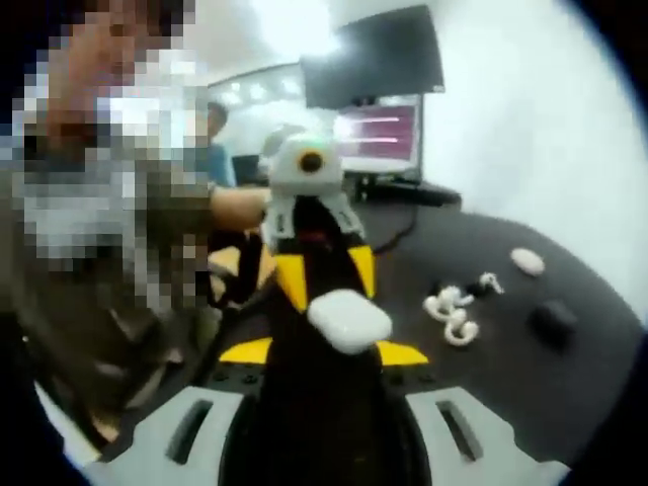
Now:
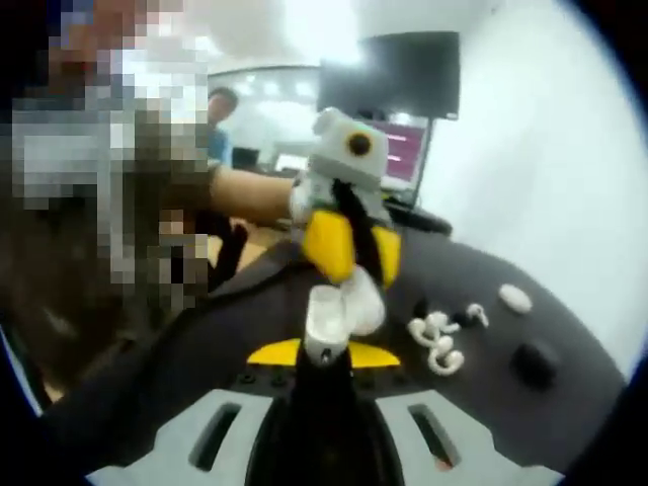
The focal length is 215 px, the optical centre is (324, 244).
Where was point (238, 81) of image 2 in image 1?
[224, 91]
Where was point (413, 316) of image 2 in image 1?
[428, 294]
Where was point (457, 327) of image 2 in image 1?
[470, 298]
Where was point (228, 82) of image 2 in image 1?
[214, 95]
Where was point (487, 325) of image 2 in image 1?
[501, 292]
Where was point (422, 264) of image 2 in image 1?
[433, 241]
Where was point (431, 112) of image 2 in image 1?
[419, 88]
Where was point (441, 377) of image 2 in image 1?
[458, 348]
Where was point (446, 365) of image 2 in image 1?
[461, 335]
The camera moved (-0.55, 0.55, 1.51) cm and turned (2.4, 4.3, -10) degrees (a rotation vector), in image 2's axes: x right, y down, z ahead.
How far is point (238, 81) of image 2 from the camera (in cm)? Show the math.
In image 1: (224, 91)
Lens distortion: too large to triangulate
Estimated depth ≈ 214.9 cm
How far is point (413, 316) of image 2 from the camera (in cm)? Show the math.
In image 1: (428, 294)
Lens distortion: too large to triangulate
Estimated depth ≈ 17.4 cm
